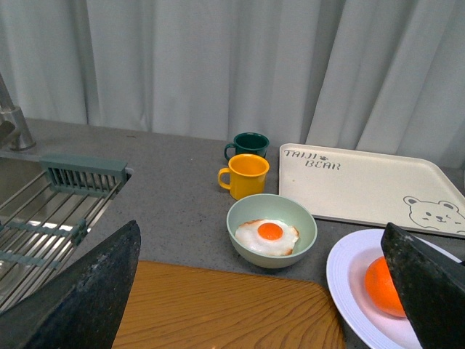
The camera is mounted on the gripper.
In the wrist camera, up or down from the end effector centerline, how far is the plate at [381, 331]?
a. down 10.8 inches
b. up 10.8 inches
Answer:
a
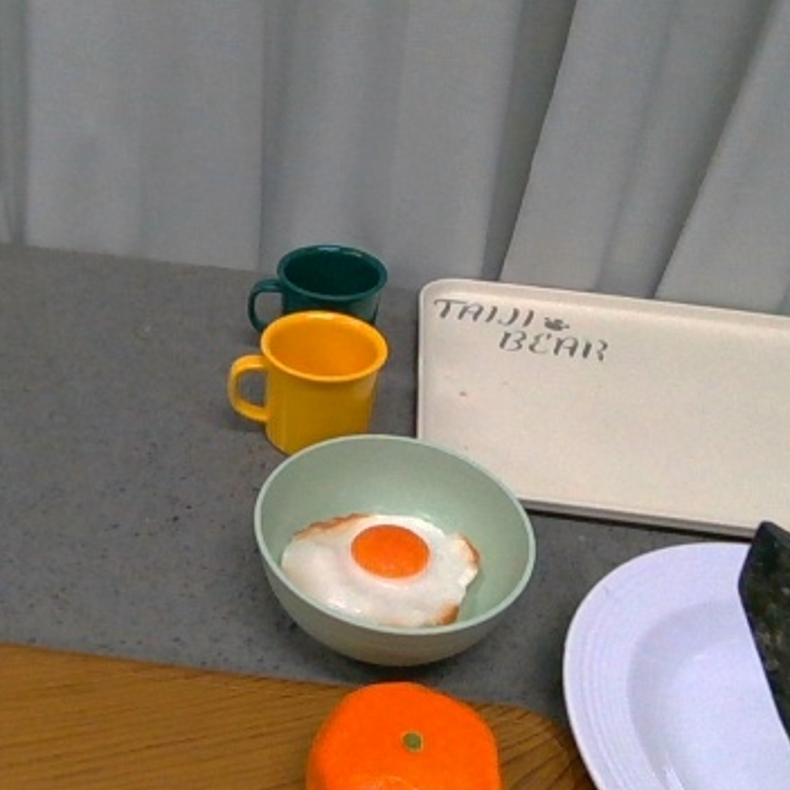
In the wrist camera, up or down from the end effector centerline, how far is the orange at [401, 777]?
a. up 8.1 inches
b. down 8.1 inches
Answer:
b
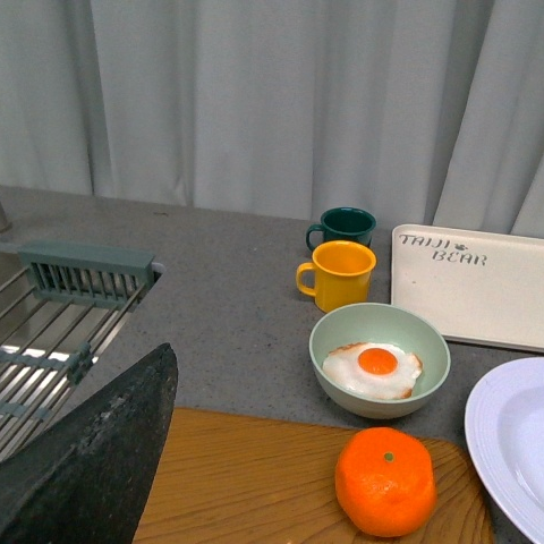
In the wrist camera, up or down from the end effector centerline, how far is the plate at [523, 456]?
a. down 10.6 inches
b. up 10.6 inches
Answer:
a
